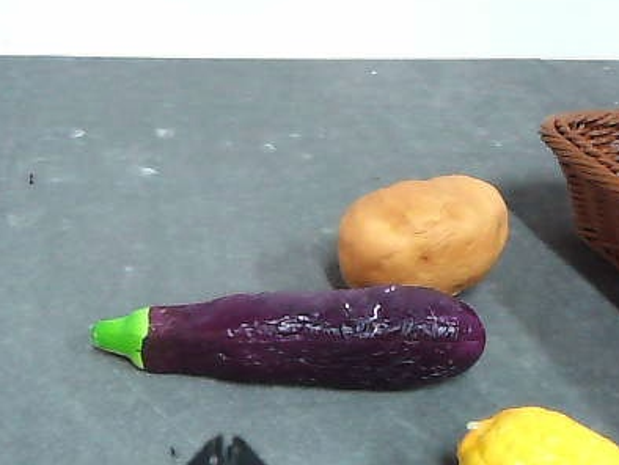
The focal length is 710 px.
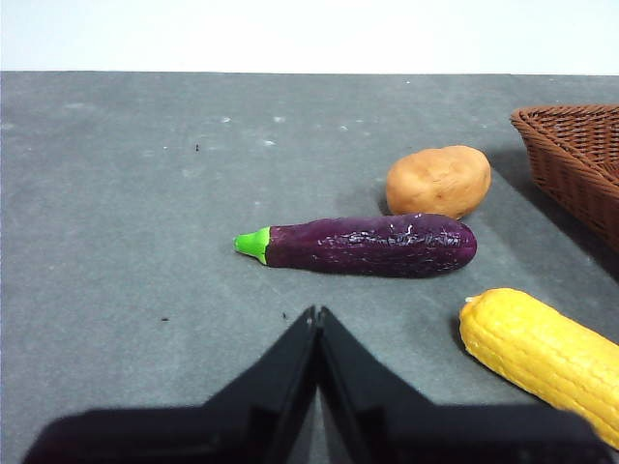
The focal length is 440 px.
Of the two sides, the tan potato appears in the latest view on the right.
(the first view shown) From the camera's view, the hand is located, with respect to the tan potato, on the left.
